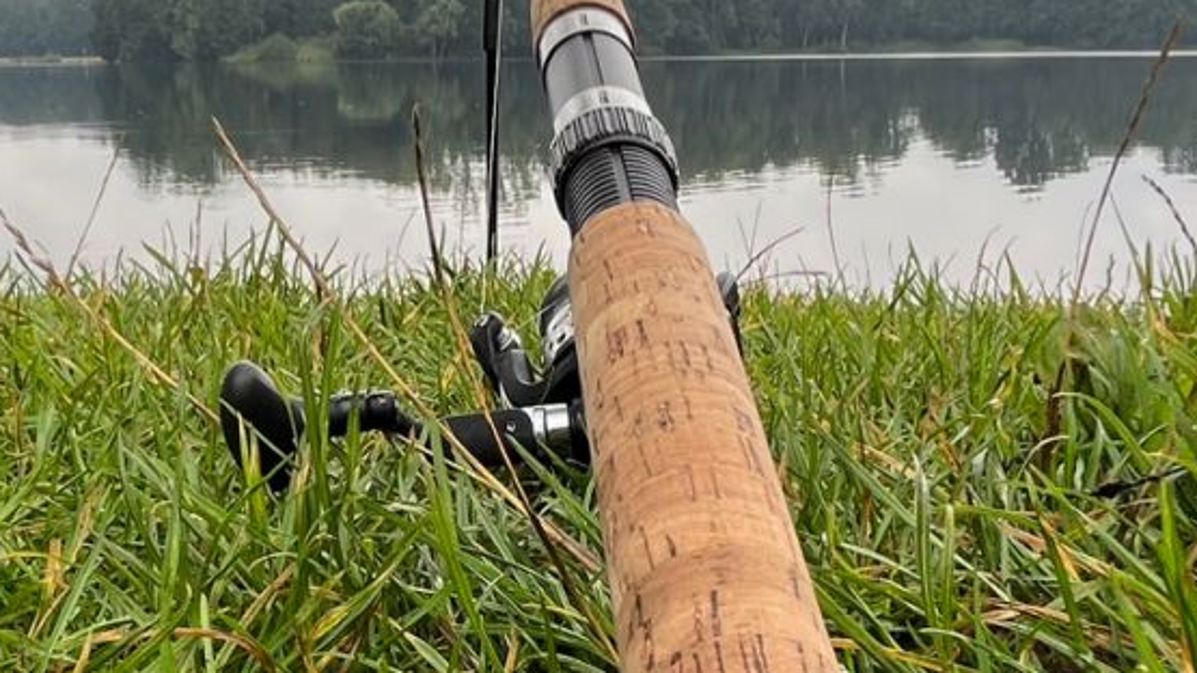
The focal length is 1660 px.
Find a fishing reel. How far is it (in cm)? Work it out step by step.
Position in the image: (479, 438)
Edges: (229, 438), (738, 333)
Apparent size = sqrt((738 - 229)**2 + (438 - 333)**2) = 520 px
True size ~ 11.6 cm
Depth = focal length * true size / apparent size = 1660 * 11.6 / 520 = 37.0 cm
